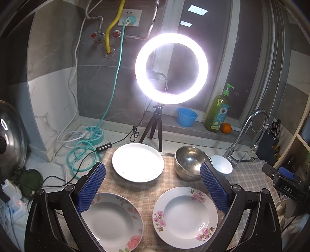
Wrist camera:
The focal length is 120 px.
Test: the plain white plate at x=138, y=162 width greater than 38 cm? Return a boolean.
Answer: False
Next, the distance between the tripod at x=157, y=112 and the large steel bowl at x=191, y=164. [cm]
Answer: 23.8 cm
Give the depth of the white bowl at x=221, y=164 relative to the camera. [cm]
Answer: 42.3 cm
